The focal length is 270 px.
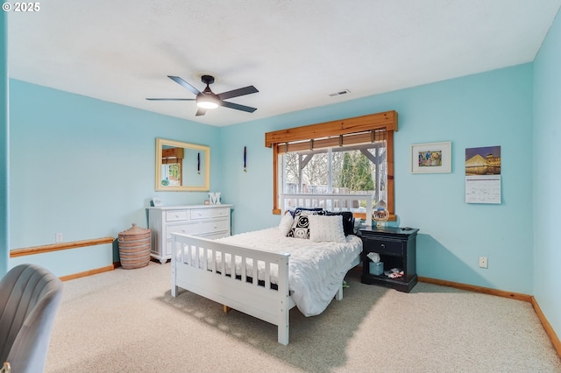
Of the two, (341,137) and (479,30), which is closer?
(479,30)

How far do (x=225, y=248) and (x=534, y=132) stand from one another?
3276 millimetres

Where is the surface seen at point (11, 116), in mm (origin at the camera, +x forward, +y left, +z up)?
(3193, 3181, 825)

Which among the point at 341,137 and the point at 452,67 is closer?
the point at 452,67

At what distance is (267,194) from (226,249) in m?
2.45

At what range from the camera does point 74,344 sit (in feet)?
6.73

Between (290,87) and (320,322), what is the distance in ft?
8.94

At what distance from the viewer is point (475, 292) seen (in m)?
3.04

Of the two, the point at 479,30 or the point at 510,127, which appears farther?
the point at 510,127

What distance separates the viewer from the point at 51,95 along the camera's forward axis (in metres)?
3.47

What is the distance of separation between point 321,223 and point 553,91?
238cm

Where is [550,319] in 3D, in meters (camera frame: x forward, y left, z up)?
(2.18, -2.18, -1.07)

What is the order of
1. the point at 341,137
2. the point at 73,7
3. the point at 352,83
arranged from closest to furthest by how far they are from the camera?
1. the point at 73,7
2. the point at 352,83
3. the point at 341,137

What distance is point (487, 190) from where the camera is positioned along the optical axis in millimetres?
3000

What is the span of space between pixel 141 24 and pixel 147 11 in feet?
0.59

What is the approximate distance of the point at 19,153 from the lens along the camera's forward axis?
3244 millimetres

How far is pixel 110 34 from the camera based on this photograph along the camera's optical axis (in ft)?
7.42

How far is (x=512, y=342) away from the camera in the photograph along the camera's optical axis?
206cm

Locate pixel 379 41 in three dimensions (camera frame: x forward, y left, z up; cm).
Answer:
(238, -88, 128)

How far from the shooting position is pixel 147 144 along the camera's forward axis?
4461 millimetres

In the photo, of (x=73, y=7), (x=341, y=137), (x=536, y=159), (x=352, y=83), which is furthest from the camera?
(x=341, y=137)

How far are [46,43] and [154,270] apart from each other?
9.51ft

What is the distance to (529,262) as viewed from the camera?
281 cm
